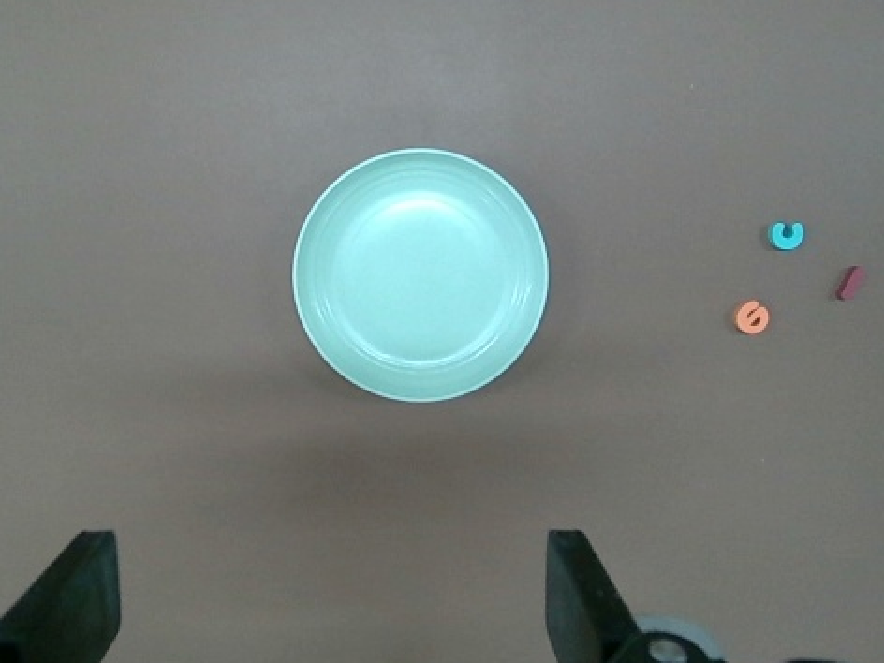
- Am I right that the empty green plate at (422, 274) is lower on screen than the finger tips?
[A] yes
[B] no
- [B]
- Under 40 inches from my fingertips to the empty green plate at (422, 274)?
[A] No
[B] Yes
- [B]
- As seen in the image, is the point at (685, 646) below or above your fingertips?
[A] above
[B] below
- [B]
